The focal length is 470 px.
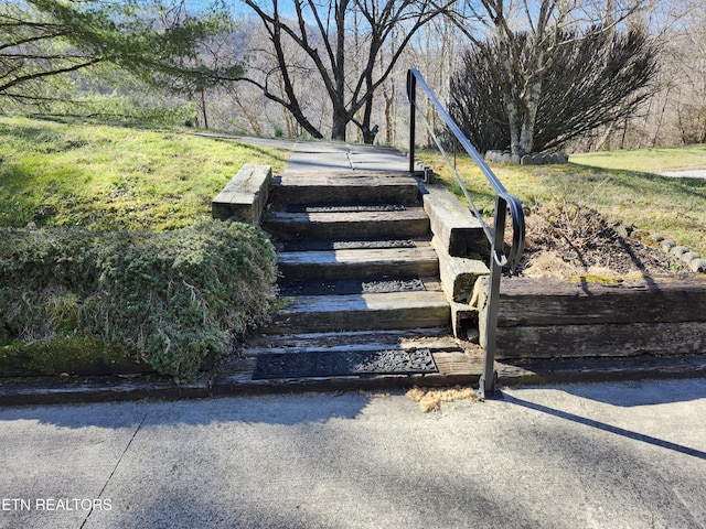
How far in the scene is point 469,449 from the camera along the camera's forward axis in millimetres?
1799

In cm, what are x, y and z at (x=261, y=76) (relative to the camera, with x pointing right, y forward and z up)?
(-451, 2341, 932)

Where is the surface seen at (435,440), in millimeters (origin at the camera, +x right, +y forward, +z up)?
(321, 1847, -688)

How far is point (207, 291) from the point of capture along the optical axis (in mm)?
2236

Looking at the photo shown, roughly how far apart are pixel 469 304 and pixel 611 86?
11.4 meters

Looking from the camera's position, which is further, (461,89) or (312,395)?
(461,89)

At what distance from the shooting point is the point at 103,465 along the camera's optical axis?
1715 mm

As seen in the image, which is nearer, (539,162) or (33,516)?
(33,516)

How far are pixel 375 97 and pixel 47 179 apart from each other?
22.4 meters

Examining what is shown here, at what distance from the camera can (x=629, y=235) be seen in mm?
3289

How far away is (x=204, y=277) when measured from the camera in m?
2.26

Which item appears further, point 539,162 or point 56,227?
point 539,162

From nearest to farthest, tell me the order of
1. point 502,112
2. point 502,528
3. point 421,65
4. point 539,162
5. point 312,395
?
1. point 502,528
2. point 312,395
3. point 539,162
4. point 502,112
5. point 421,65

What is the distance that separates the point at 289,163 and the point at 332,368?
2.94 meters

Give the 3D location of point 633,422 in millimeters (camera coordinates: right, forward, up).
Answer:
(1154, 1941, -651)

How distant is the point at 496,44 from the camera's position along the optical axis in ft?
30.8

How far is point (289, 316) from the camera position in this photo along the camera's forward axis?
260 centimetres

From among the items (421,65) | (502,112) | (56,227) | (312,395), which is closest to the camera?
(312,395)

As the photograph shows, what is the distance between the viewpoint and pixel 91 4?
5.95 m

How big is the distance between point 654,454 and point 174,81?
1001cm

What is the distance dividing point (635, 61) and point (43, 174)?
1246cm

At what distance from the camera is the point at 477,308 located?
97.2 inches

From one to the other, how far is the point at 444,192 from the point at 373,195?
545mm
